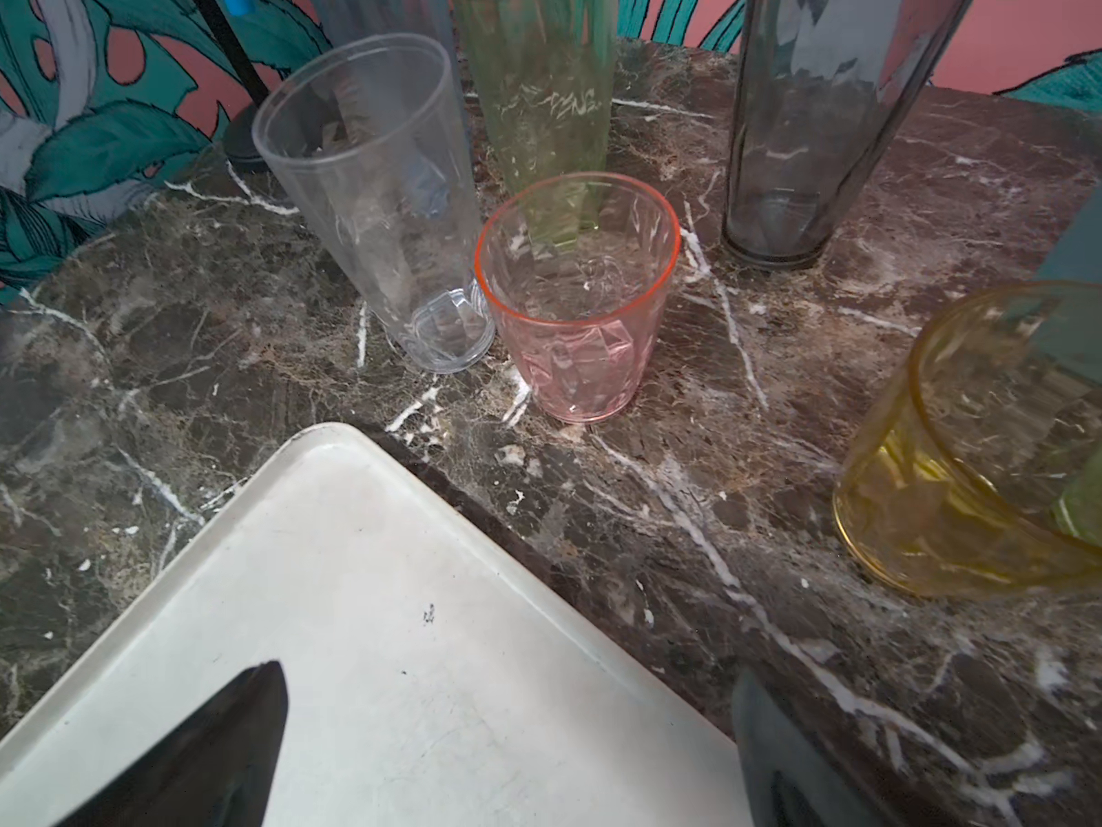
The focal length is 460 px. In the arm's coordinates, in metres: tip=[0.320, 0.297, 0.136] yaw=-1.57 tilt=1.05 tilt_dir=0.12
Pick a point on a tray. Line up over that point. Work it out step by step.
Tray: at (472, 710)
Going straight down, the gripper lands at: (561, 720)
Offset right in the image ~ -0.038 m
Offset up in the image ~ 0.004 m
Image right, in the arm's axes = (cos(yaw), sin(yaw)) = (cos(-1.57), sin(-1.57)) = (0.001, -1.000)
Image up, in the arm's axes = (-sin(yaw), cos(yaw)) = (1.000, 0.001)
Move = offset right * image right + offset up * image up = -0.038 * (0.001, -1.000) + 0.004 * (1.000, 0.001) = (0.004, 0.038) m
Goal = tip + move = (0.320, 0.297) + (0.004, 0.038) = (0.324, 0.335) m
Distance to move = sqrt(0.004**2 + 0.038**2) = 0.038 m
Lined up before the move (within 0.02 m)? 0.038 >= 0.02, so no
